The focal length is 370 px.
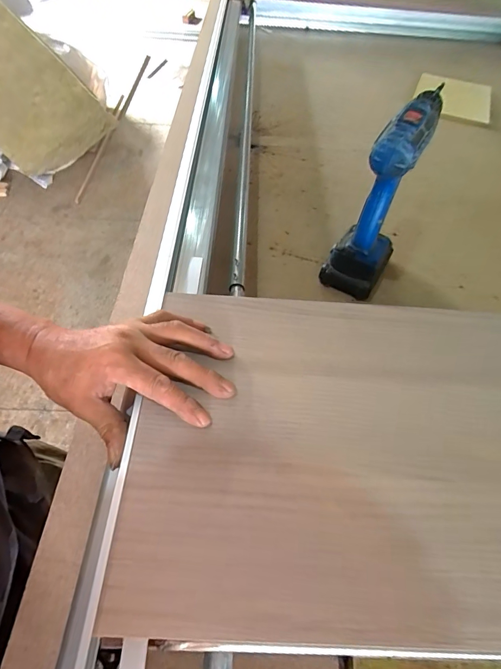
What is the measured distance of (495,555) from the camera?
258 millimetres

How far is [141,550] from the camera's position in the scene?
0.244 metres

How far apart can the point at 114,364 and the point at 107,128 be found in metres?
2.683

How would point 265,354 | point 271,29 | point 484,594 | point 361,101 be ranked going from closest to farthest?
point 484,594
point 265,354
point 361,101
point 271,29

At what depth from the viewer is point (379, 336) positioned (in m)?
0.368

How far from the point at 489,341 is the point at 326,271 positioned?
0.225 metres

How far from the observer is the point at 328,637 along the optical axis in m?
0.222

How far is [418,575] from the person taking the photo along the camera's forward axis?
24.7 cm

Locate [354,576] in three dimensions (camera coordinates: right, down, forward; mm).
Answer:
(69, 161, 244)

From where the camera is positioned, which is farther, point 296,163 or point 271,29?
point 271,29

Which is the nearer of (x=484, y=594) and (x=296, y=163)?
(x=484, y=594)

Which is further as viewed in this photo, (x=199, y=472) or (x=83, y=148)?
(x=83, y=148)

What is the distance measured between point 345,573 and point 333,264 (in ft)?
1.260

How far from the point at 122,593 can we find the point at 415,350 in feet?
1.021

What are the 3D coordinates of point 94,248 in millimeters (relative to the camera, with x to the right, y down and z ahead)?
(-831, -454, 1971)

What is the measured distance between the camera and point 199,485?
272 mm

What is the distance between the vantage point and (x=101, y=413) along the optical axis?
0.299m

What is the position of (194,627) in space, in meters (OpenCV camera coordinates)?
(-0.034, 0.178, 0.221)

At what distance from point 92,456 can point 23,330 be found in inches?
5.78

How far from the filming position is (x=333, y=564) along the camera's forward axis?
0.813ft

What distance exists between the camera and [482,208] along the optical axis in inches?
27.57

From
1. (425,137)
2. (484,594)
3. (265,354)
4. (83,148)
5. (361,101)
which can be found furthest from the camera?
(83,148)

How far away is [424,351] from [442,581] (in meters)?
0.193
